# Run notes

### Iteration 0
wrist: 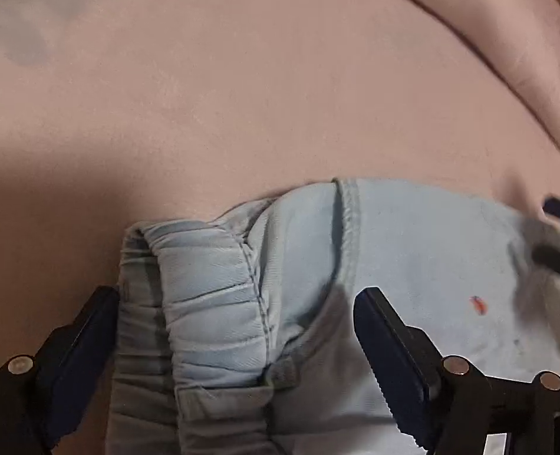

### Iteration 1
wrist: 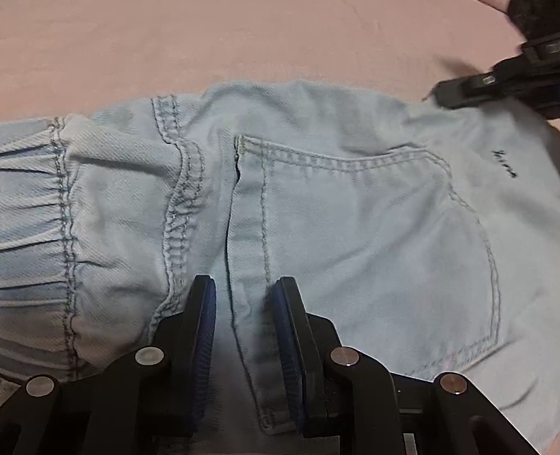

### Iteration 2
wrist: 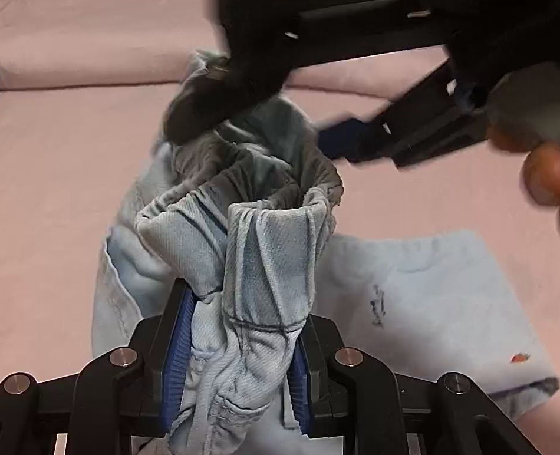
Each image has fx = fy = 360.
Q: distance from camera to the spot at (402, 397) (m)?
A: 0.074 metres
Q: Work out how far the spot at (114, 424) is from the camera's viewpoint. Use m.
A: 0.057 metres
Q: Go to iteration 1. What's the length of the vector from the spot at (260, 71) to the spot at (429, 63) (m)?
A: 0.154 metres
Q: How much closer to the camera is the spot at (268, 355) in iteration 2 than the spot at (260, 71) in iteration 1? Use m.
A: 0.098 metres
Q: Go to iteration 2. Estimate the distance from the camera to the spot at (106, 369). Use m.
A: 0.072 metres
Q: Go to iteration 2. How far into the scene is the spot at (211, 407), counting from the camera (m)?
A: 0.103 metres
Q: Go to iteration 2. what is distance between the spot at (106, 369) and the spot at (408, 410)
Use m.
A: 0.068 metres
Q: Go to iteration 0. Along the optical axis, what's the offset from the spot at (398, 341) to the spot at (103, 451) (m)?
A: 0.023 metres
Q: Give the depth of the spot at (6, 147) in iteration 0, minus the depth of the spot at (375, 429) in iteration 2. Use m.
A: 0.064 metres
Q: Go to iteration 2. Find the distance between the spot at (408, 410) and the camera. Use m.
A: 0.070 metres
